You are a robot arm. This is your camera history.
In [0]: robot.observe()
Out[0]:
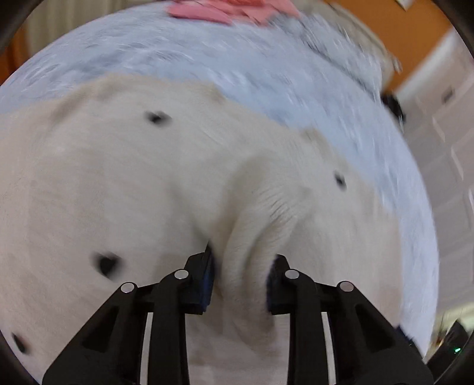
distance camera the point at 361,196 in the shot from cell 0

Around 211 mm.

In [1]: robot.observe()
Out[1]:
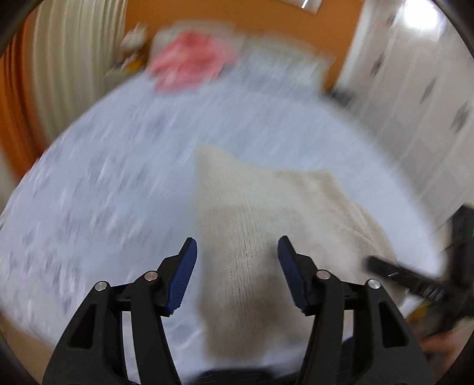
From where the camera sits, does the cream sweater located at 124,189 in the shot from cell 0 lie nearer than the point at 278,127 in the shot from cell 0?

Yes.

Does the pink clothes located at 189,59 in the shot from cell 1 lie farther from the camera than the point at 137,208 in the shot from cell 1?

Yes.

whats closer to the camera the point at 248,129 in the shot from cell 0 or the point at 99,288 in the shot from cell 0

The point at 99,288 in the shot from cell 0.

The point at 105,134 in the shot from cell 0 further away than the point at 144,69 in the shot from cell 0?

No.

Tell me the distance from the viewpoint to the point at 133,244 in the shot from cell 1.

Around 275 mm.

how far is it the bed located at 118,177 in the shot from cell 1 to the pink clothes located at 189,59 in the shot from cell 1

Around 1198 mm.

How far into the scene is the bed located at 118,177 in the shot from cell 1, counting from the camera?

Around 367 mm.

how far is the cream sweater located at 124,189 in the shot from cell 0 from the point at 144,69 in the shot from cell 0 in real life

Around 196 mm.

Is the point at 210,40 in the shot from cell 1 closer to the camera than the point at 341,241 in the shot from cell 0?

No.

